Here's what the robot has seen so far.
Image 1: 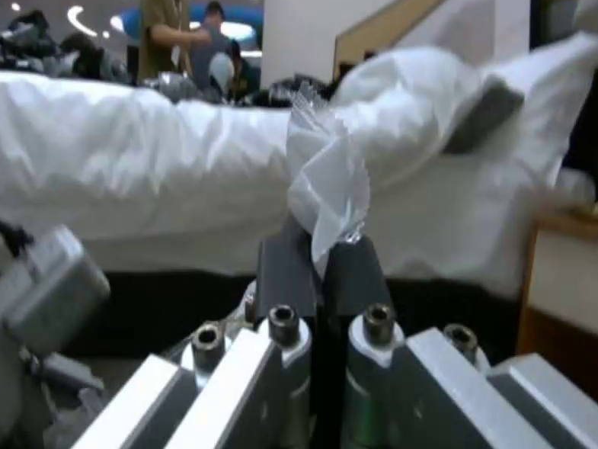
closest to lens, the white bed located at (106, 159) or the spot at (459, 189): The white bed located at (106, 159)
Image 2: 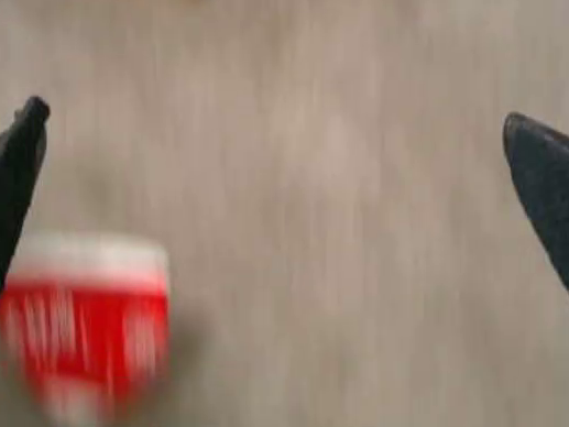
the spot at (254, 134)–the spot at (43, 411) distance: 24.7 centimetres
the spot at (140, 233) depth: 44.8 centimetres
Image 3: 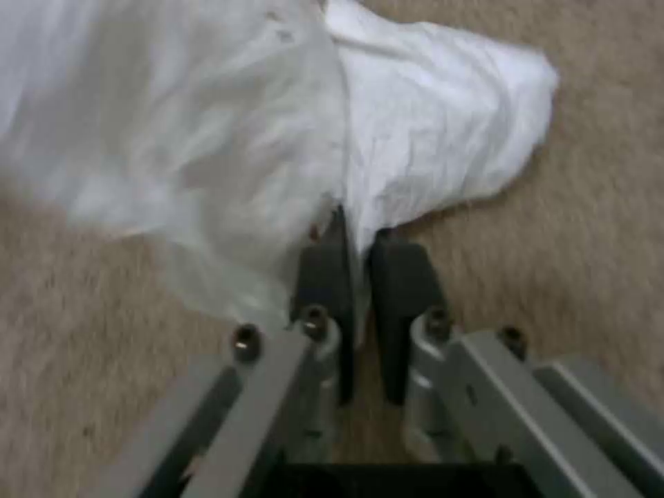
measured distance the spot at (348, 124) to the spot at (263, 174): 3.6 centimetres
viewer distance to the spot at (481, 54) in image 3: 13.2 centimetres
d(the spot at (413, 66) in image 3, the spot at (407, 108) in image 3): 1.5 centimetres
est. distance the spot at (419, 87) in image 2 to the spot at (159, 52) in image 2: 28.2 centimetres
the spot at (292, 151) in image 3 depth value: 13.3 centimetres
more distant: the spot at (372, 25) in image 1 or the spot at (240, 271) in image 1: The spot at (372, 25) in image 1
